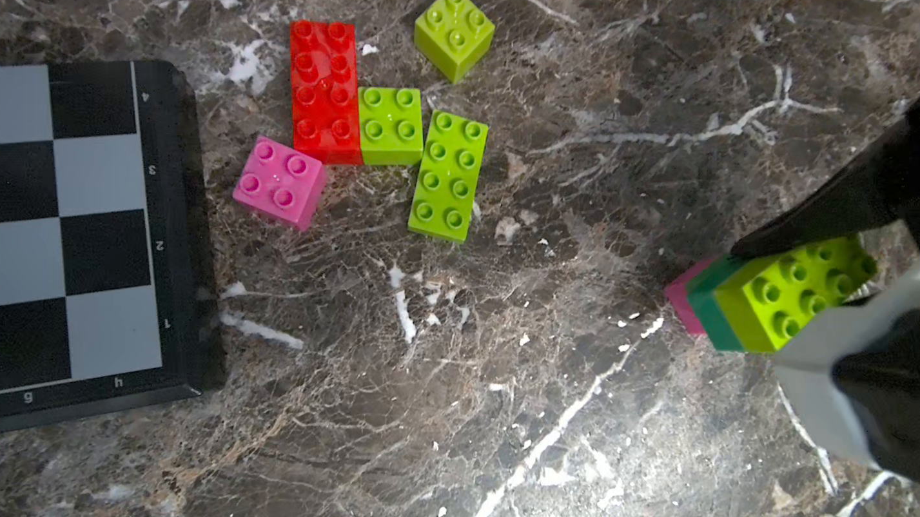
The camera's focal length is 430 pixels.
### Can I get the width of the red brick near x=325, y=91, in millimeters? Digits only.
31

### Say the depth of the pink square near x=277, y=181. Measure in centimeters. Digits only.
20.8

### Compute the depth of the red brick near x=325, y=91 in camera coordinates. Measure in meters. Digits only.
0.217

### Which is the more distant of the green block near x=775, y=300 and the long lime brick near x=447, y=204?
long lime brick

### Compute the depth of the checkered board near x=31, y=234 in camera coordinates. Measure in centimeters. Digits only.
17.8

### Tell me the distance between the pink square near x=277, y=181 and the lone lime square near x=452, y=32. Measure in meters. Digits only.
0.117

